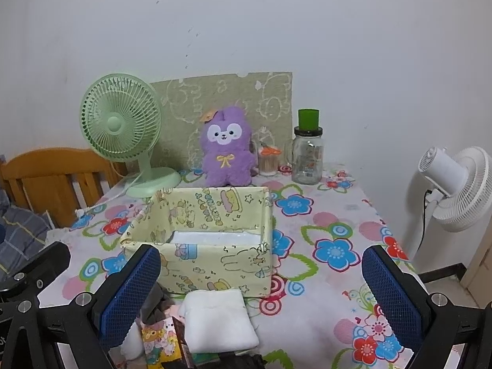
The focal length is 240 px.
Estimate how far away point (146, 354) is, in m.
0.20
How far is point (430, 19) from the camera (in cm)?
53.3
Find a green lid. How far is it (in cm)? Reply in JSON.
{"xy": [307, 116], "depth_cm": 56.3}
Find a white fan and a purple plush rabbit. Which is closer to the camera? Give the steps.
White fan: pixel (467, 179), depth ≈ 53.6 cm
Purple plush rabbit: pixel (228, 159), depth ≈ 60.6 cm
Comparison: 53.6 < 60.6
Closer: white fan
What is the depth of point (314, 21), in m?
0.57
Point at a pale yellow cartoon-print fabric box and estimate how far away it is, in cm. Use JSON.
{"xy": [208, 209], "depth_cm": 41.3}
